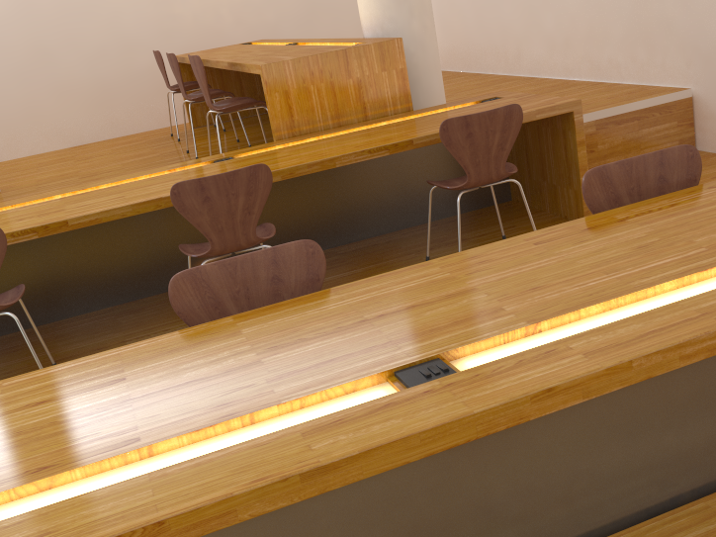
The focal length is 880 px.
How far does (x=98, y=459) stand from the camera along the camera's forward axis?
4.76 ft

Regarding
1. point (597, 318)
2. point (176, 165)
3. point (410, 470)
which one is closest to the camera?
point (410, 470)

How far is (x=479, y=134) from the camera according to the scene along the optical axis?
3.62 m

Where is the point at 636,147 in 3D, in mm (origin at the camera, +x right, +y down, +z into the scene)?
(1634, -708, 5093)

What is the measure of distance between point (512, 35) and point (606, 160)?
229 centimetres

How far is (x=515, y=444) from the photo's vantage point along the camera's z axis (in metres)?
1.43

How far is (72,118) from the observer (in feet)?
24.6

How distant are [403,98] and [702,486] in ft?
10.7

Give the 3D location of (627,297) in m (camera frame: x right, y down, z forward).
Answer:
(0.53, 0.06, 1.72)

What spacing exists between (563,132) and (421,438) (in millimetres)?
3078

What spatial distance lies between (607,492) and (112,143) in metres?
6.44

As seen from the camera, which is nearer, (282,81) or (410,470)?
(410,470)

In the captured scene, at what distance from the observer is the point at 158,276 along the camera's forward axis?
432 cm

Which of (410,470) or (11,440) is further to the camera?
(11,440)

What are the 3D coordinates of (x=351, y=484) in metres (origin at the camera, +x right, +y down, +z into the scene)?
(-0.01, 0.33, 1.35)

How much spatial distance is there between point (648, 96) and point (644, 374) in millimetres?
4029

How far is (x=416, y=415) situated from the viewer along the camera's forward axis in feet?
4.59

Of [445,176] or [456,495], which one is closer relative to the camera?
[456,495]

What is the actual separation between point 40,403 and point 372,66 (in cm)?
313

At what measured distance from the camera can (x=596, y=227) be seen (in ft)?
7.06

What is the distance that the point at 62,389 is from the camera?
5.80 feet

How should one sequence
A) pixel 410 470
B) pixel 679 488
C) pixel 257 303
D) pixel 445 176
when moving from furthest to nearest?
1. pixel 445 176
2. pixel 257 303
3. pixel 679 488
4. pixel 410 470

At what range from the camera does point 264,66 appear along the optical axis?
4.29 m
